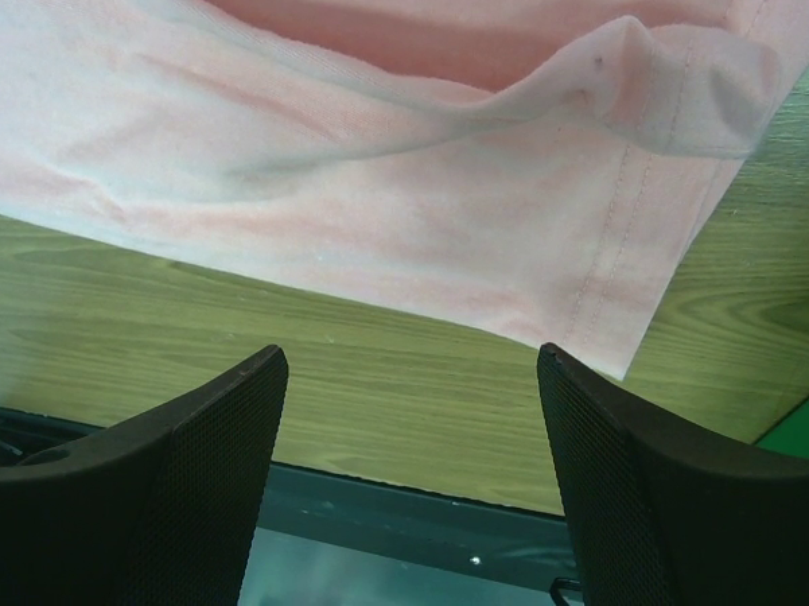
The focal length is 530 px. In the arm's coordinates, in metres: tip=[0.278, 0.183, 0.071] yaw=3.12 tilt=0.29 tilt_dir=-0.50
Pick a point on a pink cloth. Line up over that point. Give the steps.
Pink cloth: pixel (490, 144)
Where the gripper would land: (453, 234)
Offset right in the picture: about 0.011 m
Offset up in the picture: about 0.037 m
Picture right, in the arm's axes = (cos(yaw), sin(yaw)) = (cos(3.12), sin(3.12)) = (-1.000, 0.022)
Picture up, in the arm's axes = (-sin(yaw), cos(yaw)) = (-0.022, -1.000)
Move = offset right * picture right + offset up * picture up = 0.011 * (-1.000, 0.022) + 0.037 * (-0.022, -1.000) = (-0.012, -0.037) m
Goal = tip + move = (0.278, 0.183) + (-0.012, -0.037) = (0.266, 0.146) m
Length of the move = sqrt((-0.012)^2 + (-0.037)^2) = 0.039 m
Lined up already (within 0.02 m)? 0.039 >= 0.02, so no
